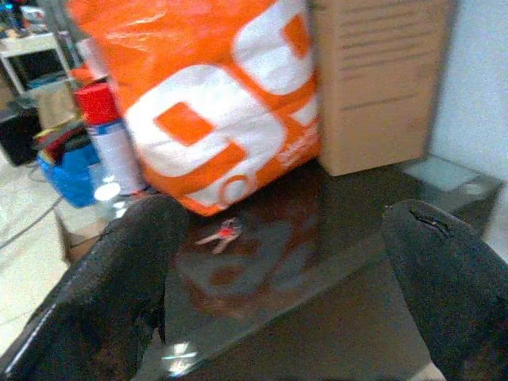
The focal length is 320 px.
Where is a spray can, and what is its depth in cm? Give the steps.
Location: (112, 142)
Edge pixels: (89, 85), (131, 193)
Apparent size = sqrt((131 - 89)^2 + (193 - 85)^2) = 116 px
Actual size ≈ 19.7 cm
Depth = focal length * actual size / apparent size = 320 * 19.7 / 116 = 54.3 cm
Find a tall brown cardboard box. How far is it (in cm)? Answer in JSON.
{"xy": [382, 47], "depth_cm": 46.1}
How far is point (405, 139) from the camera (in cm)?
56.2
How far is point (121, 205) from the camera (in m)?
0.573
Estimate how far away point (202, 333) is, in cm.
36.2
